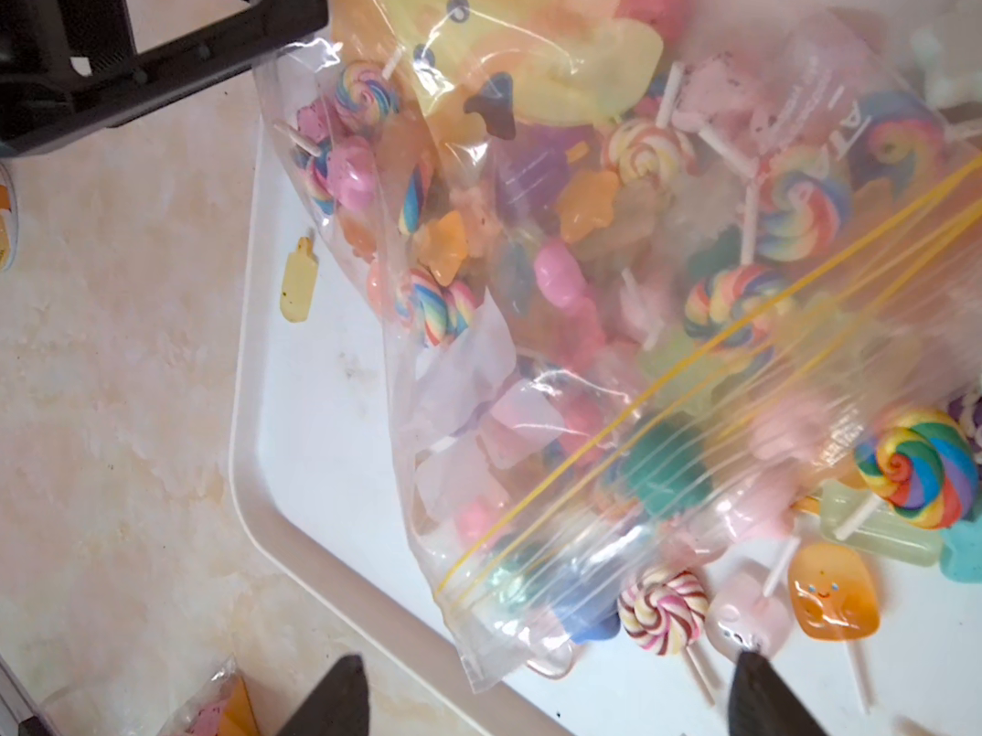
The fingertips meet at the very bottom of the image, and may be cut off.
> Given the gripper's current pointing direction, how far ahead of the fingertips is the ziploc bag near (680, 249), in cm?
9.0cm
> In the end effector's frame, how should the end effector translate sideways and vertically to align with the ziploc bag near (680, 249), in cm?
Right: 3.5cm, up: 3.7cm
